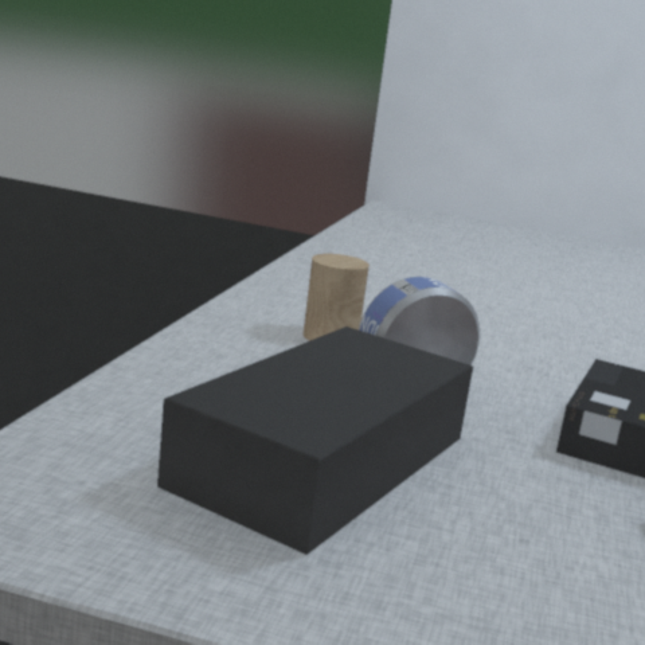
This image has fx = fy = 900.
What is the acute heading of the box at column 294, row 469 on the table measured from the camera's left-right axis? Approximately 57 degrees.
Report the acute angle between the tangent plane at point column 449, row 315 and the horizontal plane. Approximately 90 degrees.
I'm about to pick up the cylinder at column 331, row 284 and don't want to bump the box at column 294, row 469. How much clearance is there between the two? Approximately 10.2 cm.
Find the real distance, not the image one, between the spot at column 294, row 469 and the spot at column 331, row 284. Approximately 30.2 cm.
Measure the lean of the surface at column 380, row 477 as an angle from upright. Approximately 0 degrees.
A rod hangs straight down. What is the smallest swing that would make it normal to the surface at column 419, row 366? Approximately 0 degrees.
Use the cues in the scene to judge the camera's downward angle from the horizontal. Approximately 18 degrees.
